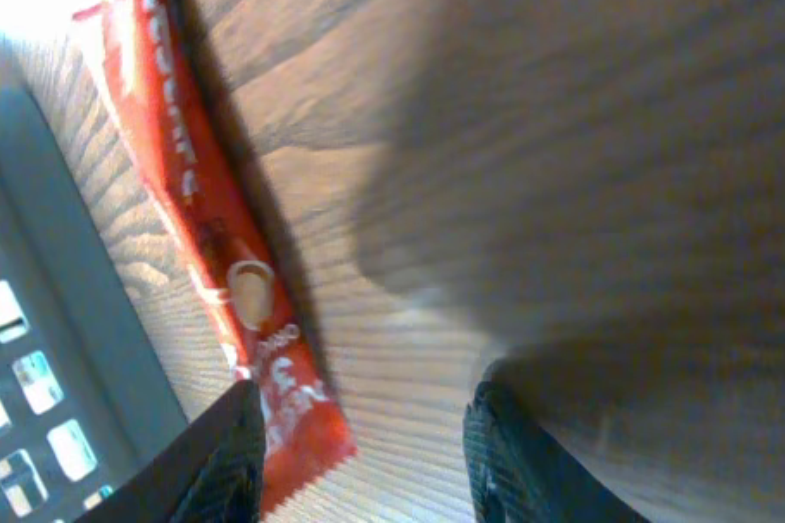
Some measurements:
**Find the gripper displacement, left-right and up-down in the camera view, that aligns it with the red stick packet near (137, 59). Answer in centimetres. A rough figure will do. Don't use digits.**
left: five centimetres; up: five centimetres

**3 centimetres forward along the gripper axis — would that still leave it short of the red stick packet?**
yep

